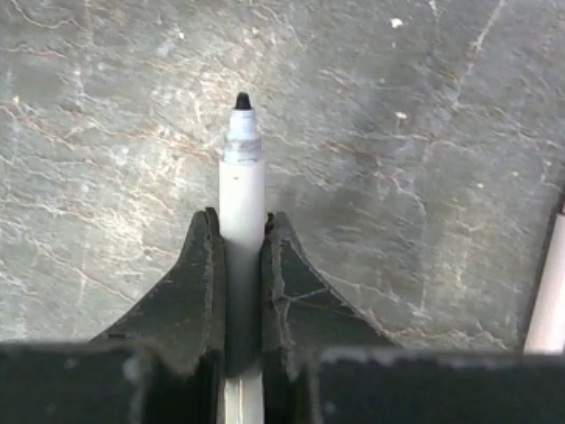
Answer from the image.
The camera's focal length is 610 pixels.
**Question:** depth from camera for pixel (428, 80)
Measure in centimetres. Just the number.
**Answer:** 17

**Question:** How far into the scene is pixel (340, 215), counting from the camera? Measure in centimetres. Just the number.
**Answer:** 18

**Question:** Compute the depth of pixel (393, 306) in camera coordinates. Measure in centimetres. Just the number.
**Answer:** 18

**Question:** Range to pixel (419, 284)? Measure in centimetres. Just the number.
**Answer:** 18

**Question:** Now find how far pixel (393, 306) is from pixel (419, 284). Measure in centimetres. Just the number.
**Answer:** 1

**Question:** What's the depth of pixel (103, 130) in this frame? Measure in centimetres. Just the number.
**Answer:** 19

**Question:** Need depth of pixel (179, 310) from the camera. Measure in centimetres. Just the number.
**Answer:** 9

**Question:** Report the depth value at pixel (473, 231). Measure in centimetres. Just the number.
**Answer:** 17

